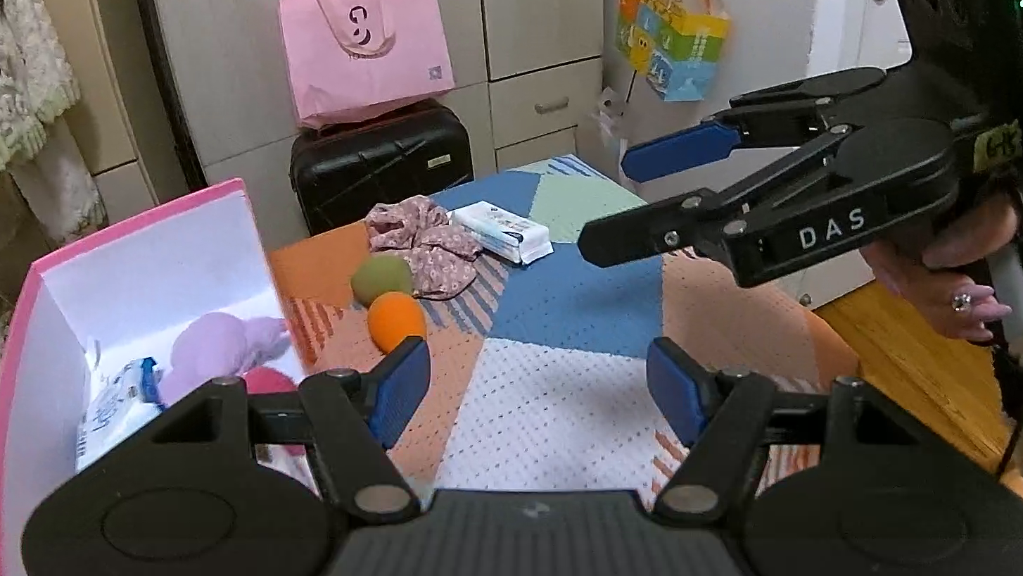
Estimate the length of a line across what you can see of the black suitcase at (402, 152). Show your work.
Real size ≈ 35.5 cm
Endpoints: (293, 188), (466, 131)
Size in the image = sqrt((466 - 293)^2 + (188 - 131)^2) = 182 px
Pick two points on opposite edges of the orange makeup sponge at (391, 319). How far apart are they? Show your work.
Real size ≈ 4.1 cm
Endpoints: (368, 330), (421, 307)
Size in the image = sqrt((421 - 368)^2 + (330 - 307)^2) = 58 px
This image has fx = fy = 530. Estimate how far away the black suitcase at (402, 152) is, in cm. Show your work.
Distance from the camera = focal length * real size / size in the image = 530 * 35.5 / 182 = 103.4 cm
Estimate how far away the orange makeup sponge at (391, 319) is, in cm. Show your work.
Distance from the camera = focal length * real size / size in the image = 530 * 4.1 / 58 = 37.5 cm
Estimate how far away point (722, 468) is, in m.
0.067
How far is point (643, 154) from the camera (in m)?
0.240
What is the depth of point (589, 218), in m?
0.493
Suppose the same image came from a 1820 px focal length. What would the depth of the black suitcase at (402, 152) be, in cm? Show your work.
Distance from the camera = focal length * real size / size in the image = 1820 * 35.5 / 182 = 355.0 cm
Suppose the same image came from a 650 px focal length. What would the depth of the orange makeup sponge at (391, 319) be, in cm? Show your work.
Distance from the camera = focal length * real size / size in the image = 650 * 4.1 / 58 = 45.9 cm
